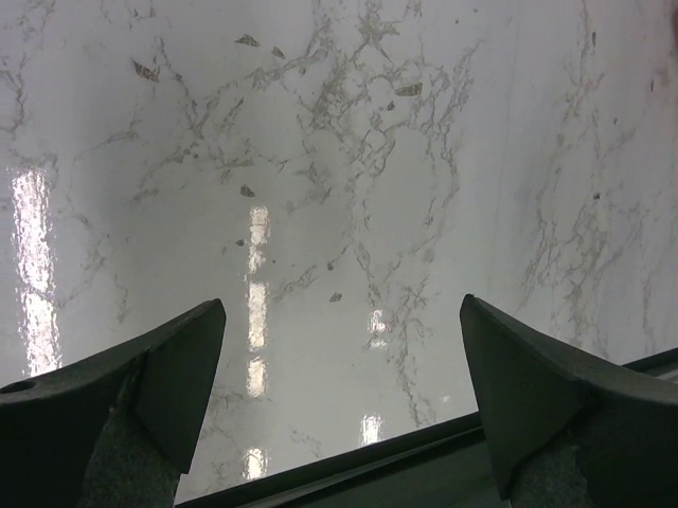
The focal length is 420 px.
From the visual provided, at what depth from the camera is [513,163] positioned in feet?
1.268

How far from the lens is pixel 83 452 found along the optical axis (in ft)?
0.229

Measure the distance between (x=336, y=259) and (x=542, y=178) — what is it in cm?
24.1

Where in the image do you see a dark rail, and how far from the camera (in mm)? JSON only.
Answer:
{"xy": [424, 450], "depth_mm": 402}

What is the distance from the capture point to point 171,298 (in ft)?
0.846

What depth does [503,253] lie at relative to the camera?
403 millimetres

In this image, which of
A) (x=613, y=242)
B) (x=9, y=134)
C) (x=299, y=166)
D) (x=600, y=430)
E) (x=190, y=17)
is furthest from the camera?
(x=613, y=242)

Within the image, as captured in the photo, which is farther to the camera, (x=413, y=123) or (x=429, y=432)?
(x=429, y=432)

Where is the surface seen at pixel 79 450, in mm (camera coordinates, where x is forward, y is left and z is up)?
(69, 44, -33)

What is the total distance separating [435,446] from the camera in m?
0.410

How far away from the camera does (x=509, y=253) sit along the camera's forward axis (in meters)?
0.407

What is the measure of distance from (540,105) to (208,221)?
32.4 centimetres

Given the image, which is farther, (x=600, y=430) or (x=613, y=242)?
(x=613, y=242)

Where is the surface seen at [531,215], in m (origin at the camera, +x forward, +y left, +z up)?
(0.413, -0.186, 0.041)

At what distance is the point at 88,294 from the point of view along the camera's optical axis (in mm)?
235

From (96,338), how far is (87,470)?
0.651ft

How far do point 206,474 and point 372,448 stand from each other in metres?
0.145

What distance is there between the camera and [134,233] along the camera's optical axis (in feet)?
0.790
